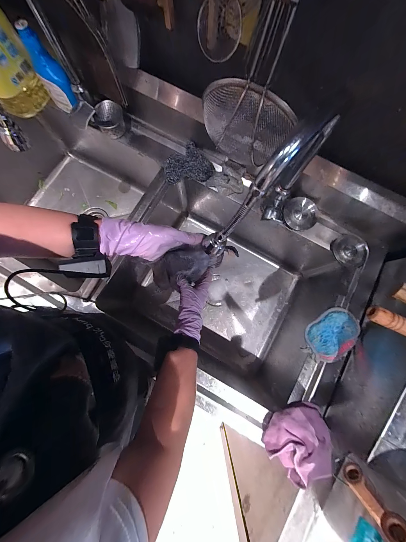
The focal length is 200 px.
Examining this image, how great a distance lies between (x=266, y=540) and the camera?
412mm

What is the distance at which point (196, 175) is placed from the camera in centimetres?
52.1

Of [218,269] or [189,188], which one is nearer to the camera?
[189,188]

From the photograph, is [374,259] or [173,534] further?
[173,534]

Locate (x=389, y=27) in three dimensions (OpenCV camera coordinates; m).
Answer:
(0.241, -0.314, 0.258)

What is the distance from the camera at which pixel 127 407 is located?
33.2cm

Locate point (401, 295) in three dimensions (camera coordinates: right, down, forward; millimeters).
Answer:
(307, 37, 309)

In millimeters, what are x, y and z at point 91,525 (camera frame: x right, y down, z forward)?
(-80, 181, 142)

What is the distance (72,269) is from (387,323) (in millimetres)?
488

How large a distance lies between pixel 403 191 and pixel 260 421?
22.32 inches

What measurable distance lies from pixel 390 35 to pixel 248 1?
19.5 centimetres

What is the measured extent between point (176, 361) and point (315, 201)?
1.638 ft

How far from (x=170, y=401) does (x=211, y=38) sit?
1.920 ft

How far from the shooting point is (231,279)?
2.460 ft

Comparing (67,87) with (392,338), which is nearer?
(392,338)

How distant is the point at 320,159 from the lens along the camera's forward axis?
0.438 m

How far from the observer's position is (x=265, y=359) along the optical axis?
65.7cm

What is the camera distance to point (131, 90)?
483 mm

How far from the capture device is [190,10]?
323mm

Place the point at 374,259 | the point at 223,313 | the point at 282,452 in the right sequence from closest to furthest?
the point at 282,452, the point at 374,259, the point at 223,313

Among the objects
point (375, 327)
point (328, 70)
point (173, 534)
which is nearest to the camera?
point (328, 70)

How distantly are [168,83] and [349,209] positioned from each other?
512 millimetres

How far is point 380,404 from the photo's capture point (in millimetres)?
349
